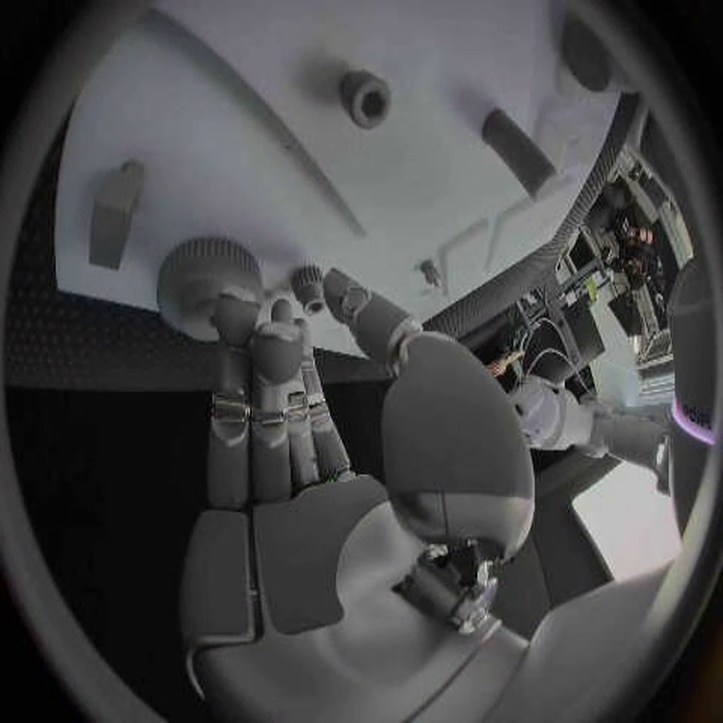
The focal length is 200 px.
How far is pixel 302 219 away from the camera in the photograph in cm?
9.6

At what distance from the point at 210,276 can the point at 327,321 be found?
0.130m

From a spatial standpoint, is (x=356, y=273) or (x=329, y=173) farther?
(x=356, y=273)

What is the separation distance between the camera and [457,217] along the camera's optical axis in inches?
5.16

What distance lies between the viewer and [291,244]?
0.352ft

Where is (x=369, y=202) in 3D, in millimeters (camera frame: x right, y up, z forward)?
(8, 67, 95)

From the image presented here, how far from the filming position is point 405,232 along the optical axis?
132 mm

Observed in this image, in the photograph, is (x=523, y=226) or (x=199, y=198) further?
(x=523, y=226)

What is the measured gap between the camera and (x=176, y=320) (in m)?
0.084

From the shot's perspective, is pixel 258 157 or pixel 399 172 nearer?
pixel 258 157

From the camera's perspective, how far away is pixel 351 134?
0.061 meters

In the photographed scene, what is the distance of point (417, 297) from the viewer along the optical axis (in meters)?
0.238

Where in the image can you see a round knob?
(210,274)

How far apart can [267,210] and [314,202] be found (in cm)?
2.4

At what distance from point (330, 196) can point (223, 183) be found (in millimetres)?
52

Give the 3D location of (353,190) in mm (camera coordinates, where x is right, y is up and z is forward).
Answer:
(-1, 65, 84)

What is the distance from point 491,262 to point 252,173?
27.4 cm

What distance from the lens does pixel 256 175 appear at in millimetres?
67
